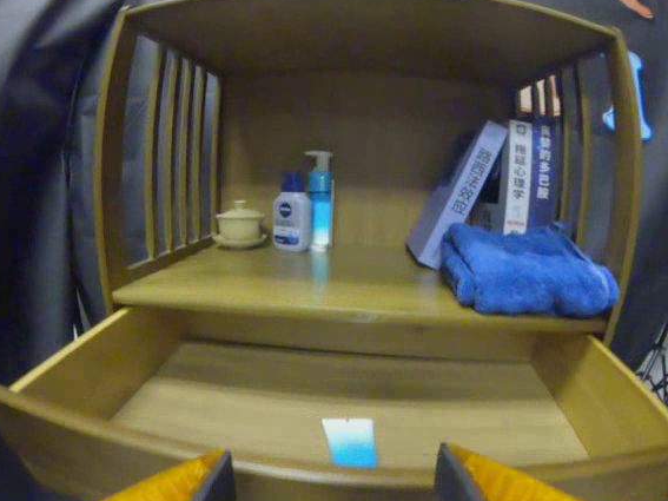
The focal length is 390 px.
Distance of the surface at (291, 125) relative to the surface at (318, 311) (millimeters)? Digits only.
464
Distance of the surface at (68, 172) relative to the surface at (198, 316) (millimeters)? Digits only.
528
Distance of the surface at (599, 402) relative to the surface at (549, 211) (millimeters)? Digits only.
306
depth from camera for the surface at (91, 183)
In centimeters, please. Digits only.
68.2
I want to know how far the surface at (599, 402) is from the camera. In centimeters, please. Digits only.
28.5
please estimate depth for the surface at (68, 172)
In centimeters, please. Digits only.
67.6
